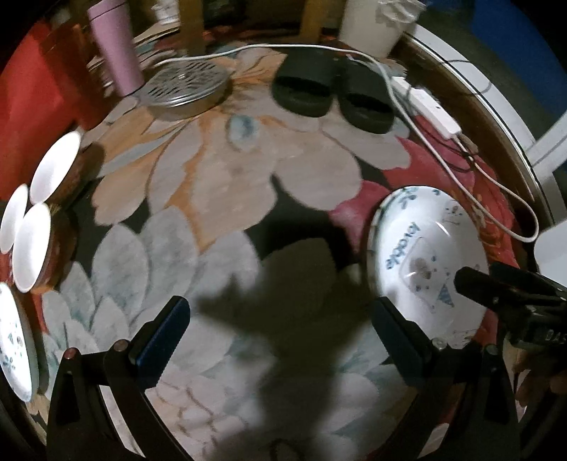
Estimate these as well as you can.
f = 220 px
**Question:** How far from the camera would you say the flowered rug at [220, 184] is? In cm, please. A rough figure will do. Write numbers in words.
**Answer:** twenty-two centimetres

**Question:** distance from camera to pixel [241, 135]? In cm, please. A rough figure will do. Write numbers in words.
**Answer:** twenty-five centimetres

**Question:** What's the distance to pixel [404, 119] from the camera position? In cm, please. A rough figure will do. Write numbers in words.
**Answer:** thirty-two centimetres

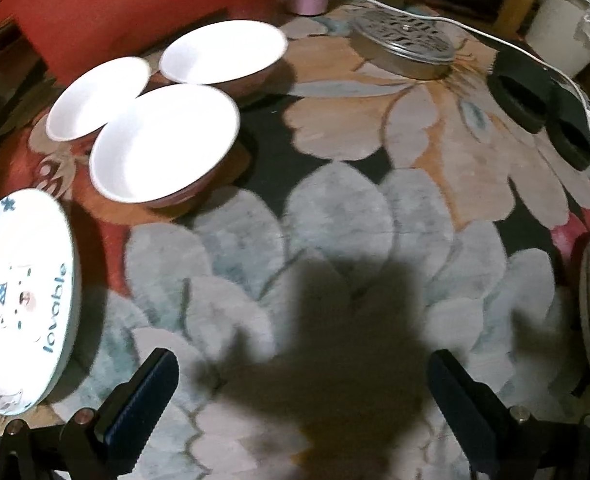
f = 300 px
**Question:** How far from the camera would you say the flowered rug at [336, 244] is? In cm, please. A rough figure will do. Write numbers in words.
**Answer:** twenty-one centimetres

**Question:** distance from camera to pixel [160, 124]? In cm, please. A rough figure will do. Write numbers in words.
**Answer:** twenty-one centimetres

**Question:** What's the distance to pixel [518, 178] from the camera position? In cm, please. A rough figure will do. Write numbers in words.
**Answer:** twenty-five centimetres

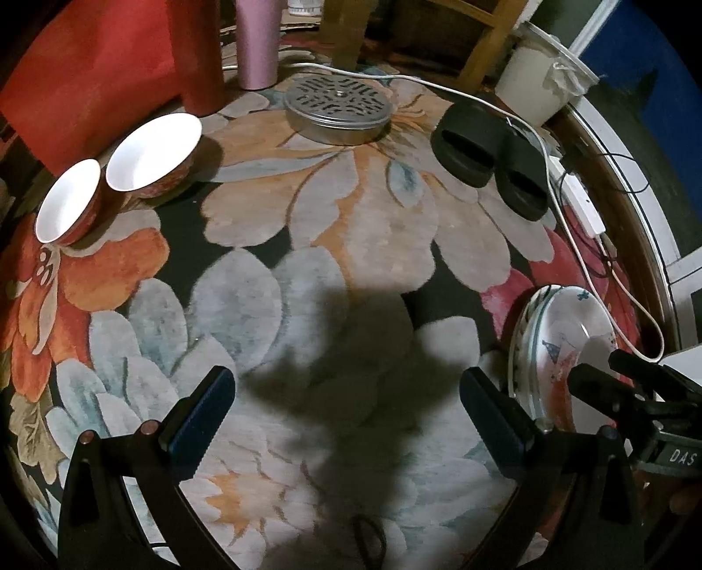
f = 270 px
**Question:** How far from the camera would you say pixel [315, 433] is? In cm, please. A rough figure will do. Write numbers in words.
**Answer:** nineteen centimetres

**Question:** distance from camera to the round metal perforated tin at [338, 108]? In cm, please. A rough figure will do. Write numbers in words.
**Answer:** twenty-six centimetres

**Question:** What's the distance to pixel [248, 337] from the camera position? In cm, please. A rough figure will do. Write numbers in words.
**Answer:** twenty centimetres

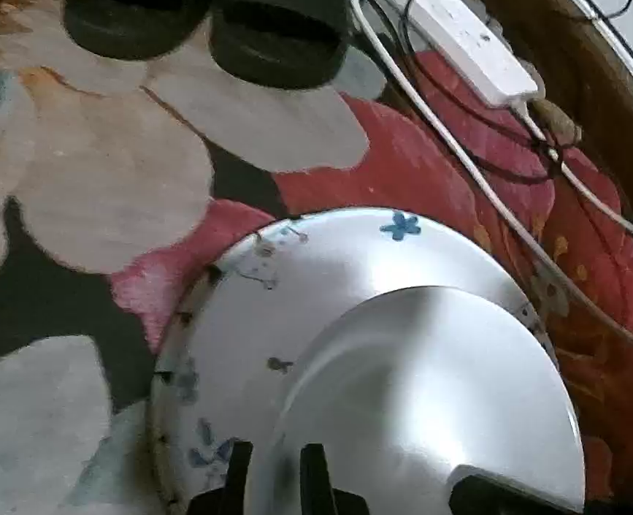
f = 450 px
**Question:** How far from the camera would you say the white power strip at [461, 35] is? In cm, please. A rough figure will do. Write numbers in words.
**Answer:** thirty-seven centimetres

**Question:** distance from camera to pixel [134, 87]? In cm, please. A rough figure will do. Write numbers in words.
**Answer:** twenty-five centimetres

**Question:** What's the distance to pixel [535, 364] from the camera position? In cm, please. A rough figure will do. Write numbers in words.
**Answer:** thirteen centimetres

